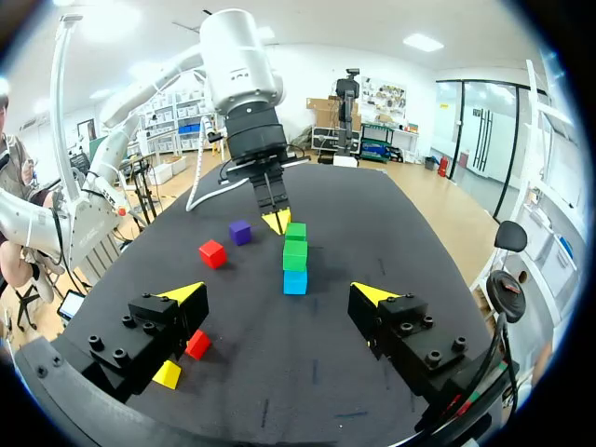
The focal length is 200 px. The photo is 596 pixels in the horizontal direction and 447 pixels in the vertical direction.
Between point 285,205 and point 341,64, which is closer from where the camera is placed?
point 285,205

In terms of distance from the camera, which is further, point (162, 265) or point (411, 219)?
point (411, 219)

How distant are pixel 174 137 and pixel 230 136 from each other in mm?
4568

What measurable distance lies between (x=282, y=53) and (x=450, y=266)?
15.335 feet

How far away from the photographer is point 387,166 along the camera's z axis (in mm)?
3440

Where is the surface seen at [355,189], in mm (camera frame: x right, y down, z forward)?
(209, -81, 558)

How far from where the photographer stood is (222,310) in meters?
0.229

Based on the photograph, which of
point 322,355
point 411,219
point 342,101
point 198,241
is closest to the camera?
point 322,355

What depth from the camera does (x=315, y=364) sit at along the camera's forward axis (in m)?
0.169

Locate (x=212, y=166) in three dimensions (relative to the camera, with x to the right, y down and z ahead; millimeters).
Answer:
(-1261, -882, 3208)

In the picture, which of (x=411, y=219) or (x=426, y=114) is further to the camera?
(x=426, y=114)

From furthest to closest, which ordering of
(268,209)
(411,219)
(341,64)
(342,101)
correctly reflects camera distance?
1. (341,64)
2. (342,101)
3. (411,219)
4. (268,209)

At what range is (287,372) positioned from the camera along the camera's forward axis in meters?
0.161

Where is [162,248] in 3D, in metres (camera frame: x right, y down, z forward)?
(-0.236, 0.061, 0.324)

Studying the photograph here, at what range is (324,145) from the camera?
3689mm

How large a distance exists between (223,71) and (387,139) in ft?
15.117

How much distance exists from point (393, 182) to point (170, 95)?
17.040ft

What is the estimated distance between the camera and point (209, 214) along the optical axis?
43.1cm

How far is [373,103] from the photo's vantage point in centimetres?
357.7

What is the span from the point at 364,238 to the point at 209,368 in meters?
0.337

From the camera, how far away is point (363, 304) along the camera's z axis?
0.084 m

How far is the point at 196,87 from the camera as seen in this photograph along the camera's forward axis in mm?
3482

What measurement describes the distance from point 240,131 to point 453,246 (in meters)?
2.116
